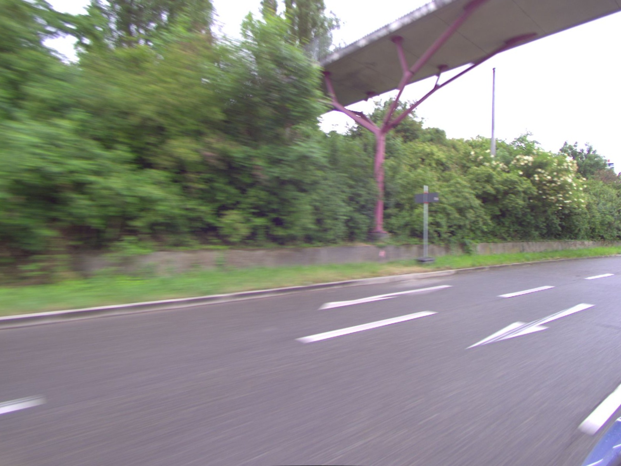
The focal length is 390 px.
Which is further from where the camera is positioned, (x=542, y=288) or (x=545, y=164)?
(x=545, y=164)

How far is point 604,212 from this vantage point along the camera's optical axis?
28643 mm

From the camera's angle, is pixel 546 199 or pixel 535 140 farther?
pixel 535 140

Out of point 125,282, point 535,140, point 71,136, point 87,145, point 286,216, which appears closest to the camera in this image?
point 125,282

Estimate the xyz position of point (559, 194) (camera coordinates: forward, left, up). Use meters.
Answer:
(19.92, -13.12, 1.95)

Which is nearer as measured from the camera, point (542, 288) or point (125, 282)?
point (125, 282)

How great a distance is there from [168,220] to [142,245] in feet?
6.29

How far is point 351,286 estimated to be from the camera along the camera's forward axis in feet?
33.7

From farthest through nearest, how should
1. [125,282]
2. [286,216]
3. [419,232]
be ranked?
[419,232] > [286,216] > [125,282]

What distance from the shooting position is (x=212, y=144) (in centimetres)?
1028

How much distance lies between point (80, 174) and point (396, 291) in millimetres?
7562

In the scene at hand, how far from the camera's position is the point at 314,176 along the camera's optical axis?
1273 cm

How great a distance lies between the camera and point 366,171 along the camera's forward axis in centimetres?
1747

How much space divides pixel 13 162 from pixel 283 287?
236 inches

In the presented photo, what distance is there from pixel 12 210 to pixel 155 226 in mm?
3383

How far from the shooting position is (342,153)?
17.9m

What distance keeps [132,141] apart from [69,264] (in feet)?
11.3

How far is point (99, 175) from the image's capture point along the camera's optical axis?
9056 millimetres

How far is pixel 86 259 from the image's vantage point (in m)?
9.33

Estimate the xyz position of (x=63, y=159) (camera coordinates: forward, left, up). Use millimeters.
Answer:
(8340, 5270, 1502)

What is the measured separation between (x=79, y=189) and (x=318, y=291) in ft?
19.5

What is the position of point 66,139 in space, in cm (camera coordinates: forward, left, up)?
(835, 521, 193)

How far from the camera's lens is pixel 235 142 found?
1163 cm
